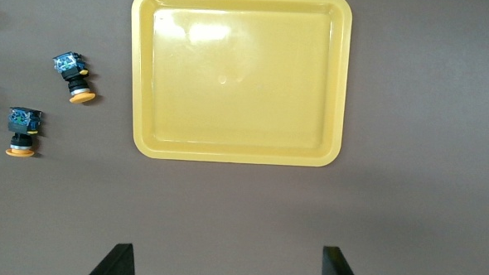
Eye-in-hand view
Q: how much further does the gripper need to advance to be level with the yellow tray at column 239, row 70
Answer in cm. Leave out the unit.
A: 37.8
Q: image from the wrist: is it up or down to get on the yellow tray at column 239, row 70
A: up
